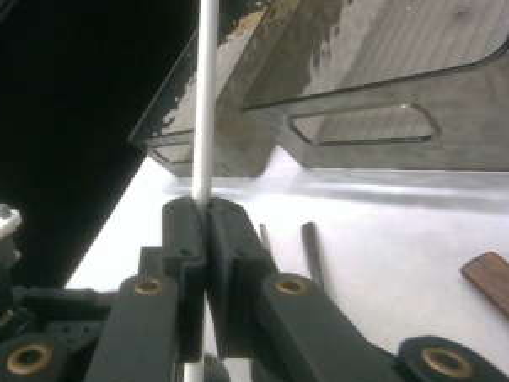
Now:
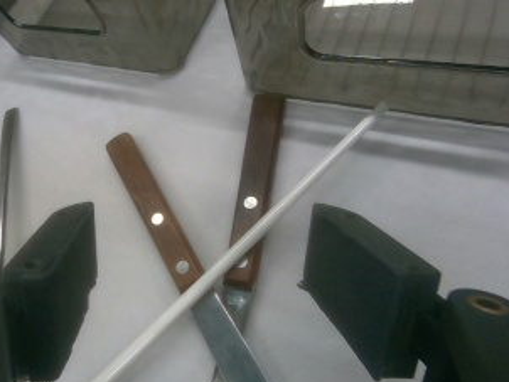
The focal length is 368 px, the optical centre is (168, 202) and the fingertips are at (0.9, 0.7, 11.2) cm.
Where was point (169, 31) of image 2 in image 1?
out of view
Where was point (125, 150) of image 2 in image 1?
[502, 277]
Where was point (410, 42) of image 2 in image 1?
out of view
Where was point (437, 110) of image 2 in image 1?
out of view
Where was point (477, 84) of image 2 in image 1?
out of view
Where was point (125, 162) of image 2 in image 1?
[507, 294]
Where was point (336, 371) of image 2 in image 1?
out of view
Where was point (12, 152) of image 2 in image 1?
[321, 272]
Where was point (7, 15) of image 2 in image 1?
[304, 138]
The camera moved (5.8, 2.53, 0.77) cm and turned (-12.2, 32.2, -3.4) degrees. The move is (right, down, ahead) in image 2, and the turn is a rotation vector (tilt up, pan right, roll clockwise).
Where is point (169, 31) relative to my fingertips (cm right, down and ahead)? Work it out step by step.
In image 1: out of view, so can't triangulate
Depth ≈ 20.1 cm
Right of the camera ≈ 0.1 cm
Down from the camera ≈ -9.5 cm
From the fingertips = (right, down, depth) - fingertips = (0.1, -9.5, 20.1) - (0.9, 0.7, 11.2) = (-0.8, -10.2, 8.9) cm
Would the fingertips close on that exact spot? no
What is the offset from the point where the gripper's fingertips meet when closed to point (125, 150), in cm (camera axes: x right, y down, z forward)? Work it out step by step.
In image 1: (502, 277)
Lens distortion: small
Corrected for the turn = (502, 277) rotated by (12.2, -32.2, 3.4) degrees = (228, 197)
Parallax in x = 228 - 125 = 103 px
Pixels from centre = 228 - 168 = 60 px
Depth = (focal length · move right - pixels from centre · move ahead) / parallax = (368 · 5.8 - 60 · 0.77) / 103 = (2134.4 - 46.2) / 103 = 2088.2 / 103 = 20.3 cm
Right of the camera = (x - centre x) · depth / focal length = (125 - 168) · 20.3 / 368 = -2.4 cm
Down from the camera = (y - centre y) · depth / focal length = (150 - 202) · 20.3 / 368 = -2.9 cm
From the fingertips = (right, down, depth) - fingertips = (-2.4, -2.9, 20.3) - (0.9, 0.7, 11.2) = (-3.3, -3.6, 9.1) cm
Would the fingertips close on that exact spot? no
